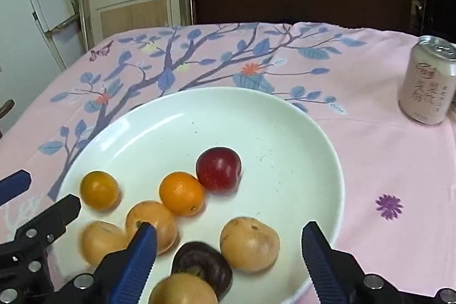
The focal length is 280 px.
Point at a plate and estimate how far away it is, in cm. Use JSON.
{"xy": [292, 179], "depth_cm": 23.8}
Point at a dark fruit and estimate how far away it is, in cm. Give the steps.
Pixel: (219, 164)
Edge pixels: (218, 147), (218, 193)
Span in the image = 193 - 147 = 46 px
Actual span: about 3.8 cm
Depth = focal length * actual span / span in the image = 280 * 3.8 / 46 = 23.1 cm
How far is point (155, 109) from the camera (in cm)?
30.5
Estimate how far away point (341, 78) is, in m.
0.335
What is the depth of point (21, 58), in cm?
96.9
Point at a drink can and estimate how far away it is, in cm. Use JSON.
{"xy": [432, 77], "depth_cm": 22.3}
